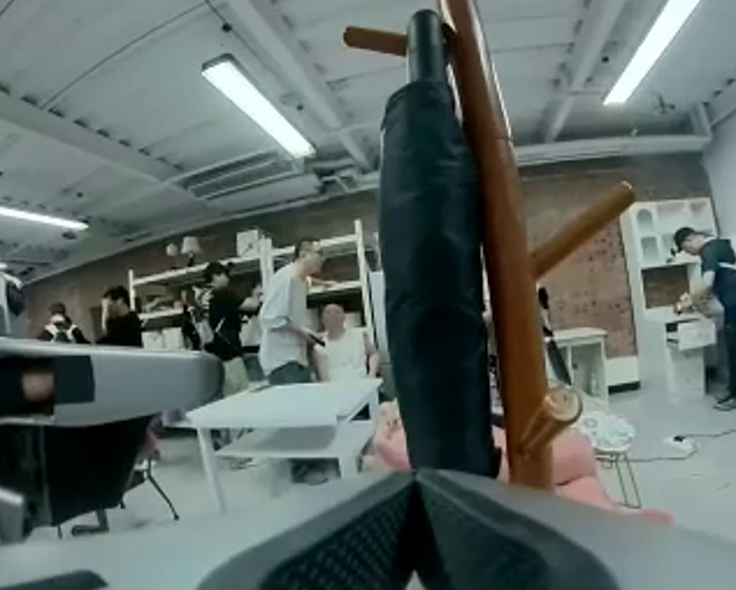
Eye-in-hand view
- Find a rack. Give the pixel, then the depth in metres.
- (493,173), 0.19 meters
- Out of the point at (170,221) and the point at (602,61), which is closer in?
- The point at (602,61) is nearer.
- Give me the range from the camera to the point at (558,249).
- Depth: 0.19 meters.
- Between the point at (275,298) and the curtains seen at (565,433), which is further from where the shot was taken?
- The camera can't see the curtains from here.
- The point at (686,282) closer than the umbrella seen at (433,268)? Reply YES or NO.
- NO
